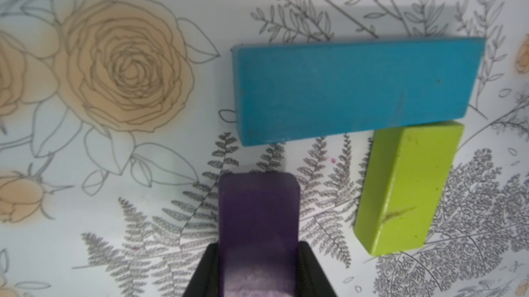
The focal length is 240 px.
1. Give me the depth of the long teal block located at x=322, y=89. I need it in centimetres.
Somewhere near 7.6cm.
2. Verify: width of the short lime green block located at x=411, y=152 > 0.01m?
Yes
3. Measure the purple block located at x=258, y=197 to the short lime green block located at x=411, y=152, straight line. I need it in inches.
About 2.4in, straight-line.
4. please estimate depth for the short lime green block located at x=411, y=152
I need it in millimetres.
It's about 93mm away.
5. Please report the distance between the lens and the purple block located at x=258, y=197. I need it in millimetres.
The camera is 81mm from the purple block located at x=258, y=197.
